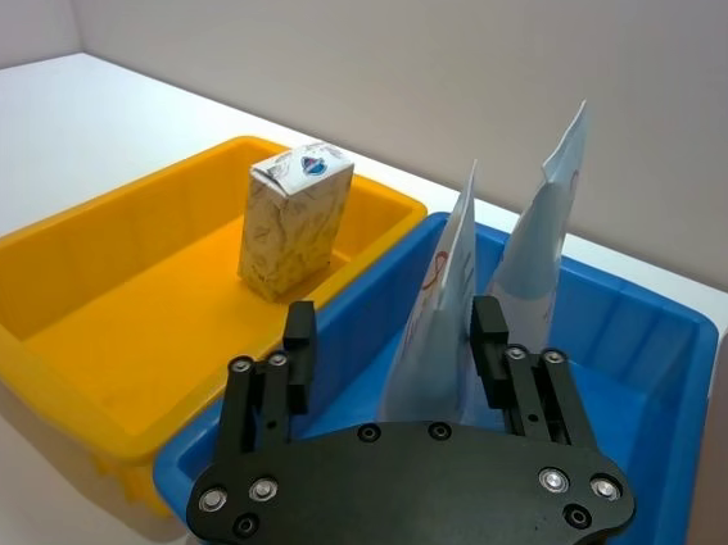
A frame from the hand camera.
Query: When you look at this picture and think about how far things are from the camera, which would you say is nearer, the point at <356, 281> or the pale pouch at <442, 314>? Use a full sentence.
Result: Between the pale pouch at <442, 314> and the point at <356, 281>, the nearer to the camera turns out to be the pale pouch at <442, 314>.
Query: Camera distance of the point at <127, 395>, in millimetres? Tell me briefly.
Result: The point at <127, 395> is at a depth of 279 mm.
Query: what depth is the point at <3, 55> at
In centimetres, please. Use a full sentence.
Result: The estimated depth of the point at <3, 55> from the camera is 64.3 cm.
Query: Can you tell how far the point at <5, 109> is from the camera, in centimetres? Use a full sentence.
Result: Looking through the camera, the point at <5, 109> is about 53.2 cm away.
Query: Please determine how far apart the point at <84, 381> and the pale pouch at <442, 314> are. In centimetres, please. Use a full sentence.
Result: As the crow flies, the point at <84, 381> to the pale pouch at <442, 314> is 22.7 cm.
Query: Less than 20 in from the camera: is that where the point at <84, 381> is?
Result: yes
